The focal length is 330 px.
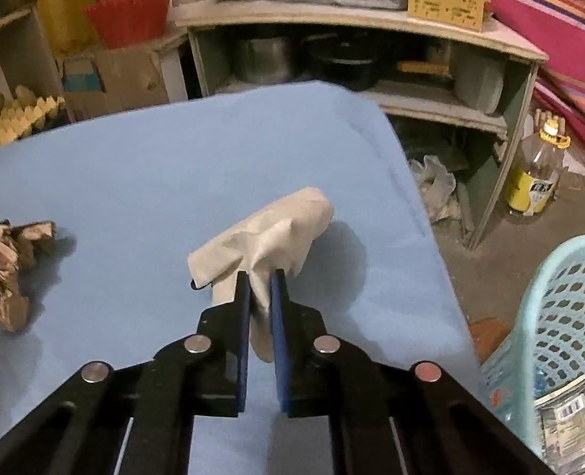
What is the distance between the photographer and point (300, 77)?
73.8 centimetres

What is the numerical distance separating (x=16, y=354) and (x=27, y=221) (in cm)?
15.2

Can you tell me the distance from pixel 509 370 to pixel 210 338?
6.66 inches

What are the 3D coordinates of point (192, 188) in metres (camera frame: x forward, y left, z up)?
(0.273, 0.086, 0.041)

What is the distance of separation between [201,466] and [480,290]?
823mm

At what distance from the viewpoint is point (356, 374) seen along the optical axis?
68 millimetres

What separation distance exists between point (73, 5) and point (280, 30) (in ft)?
1.95

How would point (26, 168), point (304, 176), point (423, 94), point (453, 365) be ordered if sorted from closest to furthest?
point (453, 365) < point (304, 176) < point (26, 168) < point (423, 94)

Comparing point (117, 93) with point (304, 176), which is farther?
point (117, 93)

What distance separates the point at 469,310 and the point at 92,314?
2.625ft

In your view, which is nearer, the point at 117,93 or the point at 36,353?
the point at 36,353

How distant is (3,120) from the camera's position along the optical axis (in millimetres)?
566

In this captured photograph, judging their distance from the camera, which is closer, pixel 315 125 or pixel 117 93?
pixel 315 125

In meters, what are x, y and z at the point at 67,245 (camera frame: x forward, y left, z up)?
(0.231, 0.188, -0.011)

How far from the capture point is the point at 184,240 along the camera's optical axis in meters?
0.23

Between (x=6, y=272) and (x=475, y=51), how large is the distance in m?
0.84

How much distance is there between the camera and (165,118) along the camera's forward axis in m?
0.36

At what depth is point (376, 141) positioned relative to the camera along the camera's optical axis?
33.4 centimetres

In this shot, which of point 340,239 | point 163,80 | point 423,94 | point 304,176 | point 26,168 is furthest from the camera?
point 423,94

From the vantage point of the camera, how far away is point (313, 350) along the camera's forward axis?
3.02 inches

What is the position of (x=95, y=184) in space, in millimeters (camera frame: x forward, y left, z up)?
(283, 195, 50)

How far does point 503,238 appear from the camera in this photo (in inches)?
33.68

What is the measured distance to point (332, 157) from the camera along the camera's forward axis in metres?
0.29
